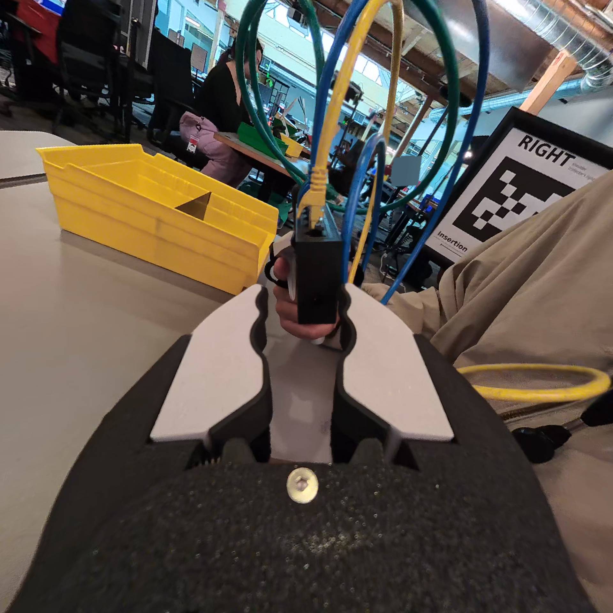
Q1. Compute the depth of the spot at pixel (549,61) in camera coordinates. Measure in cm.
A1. 329.3

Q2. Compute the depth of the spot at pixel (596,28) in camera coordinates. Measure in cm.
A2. 253.6

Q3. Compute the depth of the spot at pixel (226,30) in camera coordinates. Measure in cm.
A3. 495.2

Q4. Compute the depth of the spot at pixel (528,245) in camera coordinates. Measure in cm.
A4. 33.3

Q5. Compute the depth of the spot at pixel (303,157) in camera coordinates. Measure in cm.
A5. 256.1

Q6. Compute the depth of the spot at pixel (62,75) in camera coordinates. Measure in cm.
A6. 189.8

